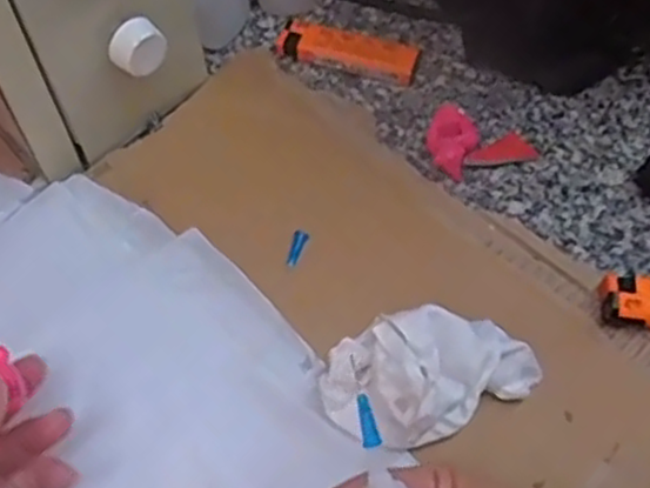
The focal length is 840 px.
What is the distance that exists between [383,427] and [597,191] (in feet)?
0.59

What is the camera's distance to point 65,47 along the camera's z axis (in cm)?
38.0

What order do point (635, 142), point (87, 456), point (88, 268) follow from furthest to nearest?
1. point (635, 142)
2. point (88, 268)
3. point (87, 456)

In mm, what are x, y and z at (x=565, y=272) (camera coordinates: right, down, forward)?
(116, 14, 406)

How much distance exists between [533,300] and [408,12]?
0.20 m

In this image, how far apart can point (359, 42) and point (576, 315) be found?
0.19m

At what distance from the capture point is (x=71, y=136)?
419mm

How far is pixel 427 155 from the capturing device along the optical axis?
444 millimetres

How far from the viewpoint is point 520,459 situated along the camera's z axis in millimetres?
354

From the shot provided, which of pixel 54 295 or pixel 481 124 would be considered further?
pixel 481 124

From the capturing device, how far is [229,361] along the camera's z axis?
367 millimetres

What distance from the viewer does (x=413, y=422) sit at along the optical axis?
0.34 meters

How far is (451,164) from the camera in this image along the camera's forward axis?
1.400 ft

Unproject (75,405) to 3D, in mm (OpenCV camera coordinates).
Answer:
(-108, 70, 364)

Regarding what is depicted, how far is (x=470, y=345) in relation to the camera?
0.35 m

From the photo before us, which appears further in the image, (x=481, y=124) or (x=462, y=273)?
(x=481, y=124)

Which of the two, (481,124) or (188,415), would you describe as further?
(481,124)

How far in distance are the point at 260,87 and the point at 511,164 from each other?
0.14m

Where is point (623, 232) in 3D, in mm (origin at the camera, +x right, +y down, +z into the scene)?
(149, -6, 420)

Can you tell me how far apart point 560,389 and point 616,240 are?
90 mm

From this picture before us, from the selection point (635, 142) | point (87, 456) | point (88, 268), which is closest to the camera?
point (87, 456)

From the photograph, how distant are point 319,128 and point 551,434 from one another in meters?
0.20

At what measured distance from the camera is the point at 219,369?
14.42 inches
